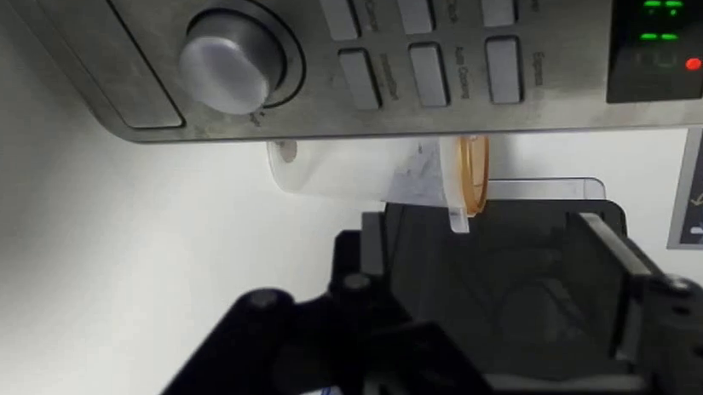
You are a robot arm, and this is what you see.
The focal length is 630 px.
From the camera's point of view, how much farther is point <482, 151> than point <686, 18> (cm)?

25.3

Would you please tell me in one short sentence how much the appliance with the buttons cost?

I'm sorry, but its price can't be told from the photo.

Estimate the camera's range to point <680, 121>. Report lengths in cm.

16.7

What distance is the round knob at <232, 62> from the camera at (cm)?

17.6

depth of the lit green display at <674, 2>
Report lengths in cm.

14.1

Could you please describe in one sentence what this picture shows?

It shows a close view of a silver appliance panel with a knob, buttons and a lit display, above a pale surface holding a translucent container with an orange-brown rim and a dark object, with dark gripper parts in the foreground.

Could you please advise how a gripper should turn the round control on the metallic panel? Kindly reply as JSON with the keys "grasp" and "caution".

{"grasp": "Close the fingers gently on opposite sides of the round control, then rotate about its centre.", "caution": "Use light force and avoid bumping the nearby buttons."}

